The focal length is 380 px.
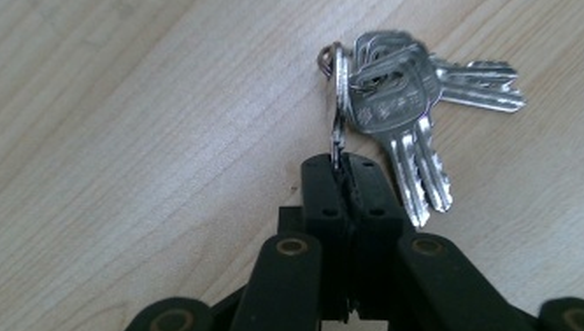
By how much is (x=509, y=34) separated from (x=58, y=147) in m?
0.151

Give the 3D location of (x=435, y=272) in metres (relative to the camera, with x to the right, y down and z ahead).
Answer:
(0.025, 0.018, 0.065)

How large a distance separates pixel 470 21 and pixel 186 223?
4.41 inches

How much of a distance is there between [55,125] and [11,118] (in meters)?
0.015

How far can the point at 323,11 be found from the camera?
12.2 centimetres

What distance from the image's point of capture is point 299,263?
6.8 centimetres

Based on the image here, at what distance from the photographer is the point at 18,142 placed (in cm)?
12.6

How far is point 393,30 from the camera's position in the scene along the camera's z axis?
0.121m

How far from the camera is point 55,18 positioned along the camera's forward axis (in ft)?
0.413

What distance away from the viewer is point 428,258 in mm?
69

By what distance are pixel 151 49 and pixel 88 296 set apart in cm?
8.4

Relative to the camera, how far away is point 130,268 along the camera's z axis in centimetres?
12.5

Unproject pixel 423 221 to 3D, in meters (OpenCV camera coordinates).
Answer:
(0.042, 0.018, 0.119)

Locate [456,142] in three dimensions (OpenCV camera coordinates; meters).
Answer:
(0.053, -0.007, 0.120)

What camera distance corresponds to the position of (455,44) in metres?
0.120

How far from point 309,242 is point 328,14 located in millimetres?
80

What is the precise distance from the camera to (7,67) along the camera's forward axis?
12.7 cm

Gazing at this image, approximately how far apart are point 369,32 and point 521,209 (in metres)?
0.074
